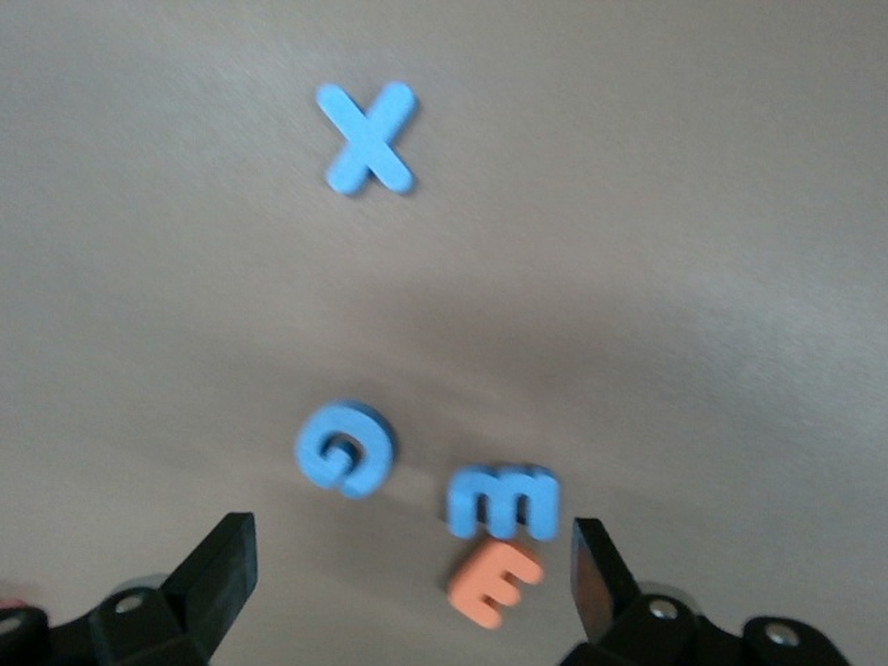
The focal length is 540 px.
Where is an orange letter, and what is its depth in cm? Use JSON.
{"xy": [482, 583], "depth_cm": 19.0}
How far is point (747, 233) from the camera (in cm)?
17.3
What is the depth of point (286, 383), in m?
0.187
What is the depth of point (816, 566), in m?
0.194
